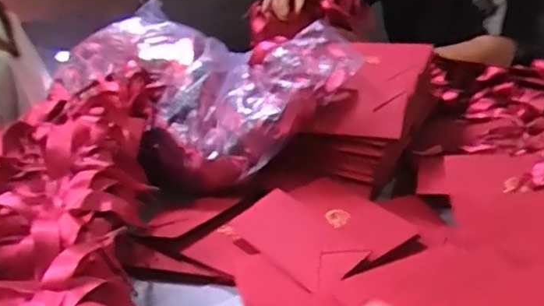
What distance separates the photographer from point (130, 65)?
2.360 feet

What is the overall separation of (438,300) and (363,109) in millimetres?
256

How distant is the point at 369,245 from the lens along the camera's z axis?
1.824ft

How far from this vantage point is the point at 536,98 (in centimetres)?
83.1

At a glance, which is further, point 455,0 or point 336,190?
point 455,0

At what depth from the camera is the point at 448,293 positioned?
19.31 inches

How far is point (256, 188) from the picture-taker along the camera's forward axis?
0.674 meters

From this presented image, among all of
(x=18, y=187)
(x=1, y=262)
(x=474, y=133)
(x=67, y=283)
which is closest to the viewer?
(x=67, y=283)

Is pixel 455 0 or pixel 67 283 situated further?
pixel 455 0

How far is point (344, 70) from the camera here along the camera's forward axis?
27.43 inches

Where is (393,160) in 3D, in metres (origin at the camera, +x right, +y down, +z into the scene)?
(0.146, 0.009, 0.708)

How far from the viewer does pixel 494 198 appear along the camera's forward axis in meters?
0.591

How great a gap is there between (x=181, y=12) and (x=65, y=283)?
28.96 inches

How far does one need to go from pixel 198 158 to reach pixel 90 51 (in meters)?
0.277

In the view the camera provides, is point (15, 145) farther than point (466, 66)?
No

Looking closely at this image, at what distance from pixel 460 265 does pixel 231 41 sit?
2.809 ft

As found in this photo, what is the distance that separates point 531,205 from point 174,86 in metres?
0.418

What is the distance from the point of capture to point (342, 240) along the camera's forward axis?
567 millimetres

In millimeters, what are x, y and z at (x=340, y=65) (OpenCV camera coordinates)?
(81, -103, 695)

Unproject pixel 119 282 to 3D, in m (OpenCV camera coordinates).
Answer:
(-0.115, 0.098, 0.442)

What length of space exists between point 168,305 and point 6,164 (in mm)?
203

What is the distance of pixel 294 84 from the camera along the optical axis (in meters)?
0.658

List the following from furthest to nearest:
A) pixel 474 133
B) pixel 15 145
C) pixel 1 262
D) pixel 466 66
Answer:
pixel 466 66, pixel 474 133, pixel 15 145, pixel 1 262
